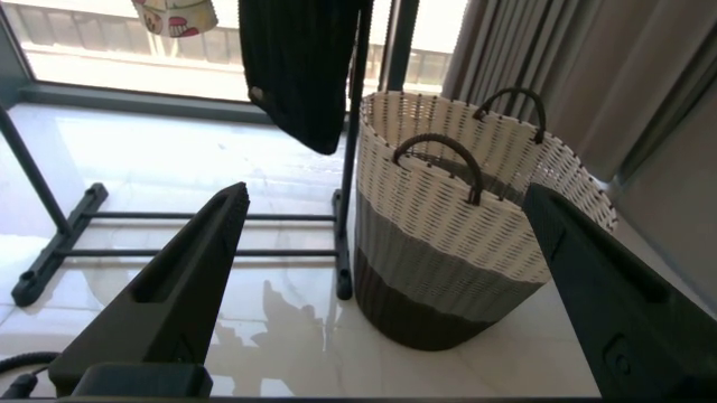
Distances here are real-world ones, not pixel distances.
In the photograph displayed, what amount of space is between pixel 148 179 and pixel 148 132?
0.338 metres

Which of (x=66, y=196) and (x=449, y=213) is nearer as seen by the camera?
(x=449, y=213)

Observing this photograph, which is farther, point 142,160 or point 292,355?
point 142,160

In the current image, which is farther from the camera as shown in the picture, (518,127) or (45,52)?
(45,52)

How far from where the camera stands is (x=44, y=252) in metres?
0.858

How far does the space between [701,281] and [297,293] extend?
121.3 cm

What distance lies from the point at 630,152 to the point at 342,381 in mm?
1379

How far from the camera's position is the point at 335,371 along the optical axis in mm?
741

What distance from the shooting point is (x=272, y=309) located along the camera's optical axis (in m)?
0.853

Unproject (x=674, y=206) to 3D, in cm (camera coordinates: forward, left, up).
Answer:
(120.8, -108.2, -1.6)

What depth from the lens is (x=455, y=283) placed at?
2.066ft

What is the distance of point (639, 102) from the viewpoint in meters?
1.282

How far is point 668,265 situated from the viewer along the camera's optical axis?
1183 mm

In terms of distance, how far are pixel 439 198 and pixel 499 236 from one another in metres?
0.107

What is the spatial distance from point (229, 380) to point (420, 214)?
48.7 cm

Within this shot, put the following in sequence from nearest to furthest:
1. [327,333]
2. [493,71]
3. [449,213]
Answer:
[449,213], [327,333], [493,71]

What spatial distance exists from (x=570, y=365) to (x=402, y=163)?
64.4 centimetres

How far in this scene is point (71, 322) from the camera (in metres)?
0.737

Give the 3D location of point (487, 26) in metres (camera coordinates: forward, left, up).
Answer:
(1.124, -0.414, 0.551)

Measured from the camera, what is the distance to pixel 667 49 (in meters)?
1.188

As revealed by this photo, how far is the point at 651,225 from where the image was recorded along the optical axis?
4.173 ft

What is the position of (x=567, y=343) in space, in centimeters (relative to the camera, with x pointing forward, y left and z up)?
(85.4, -50.5, -33.8)

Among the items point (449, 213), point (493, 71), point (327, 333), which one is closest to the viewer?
point (449, 213)
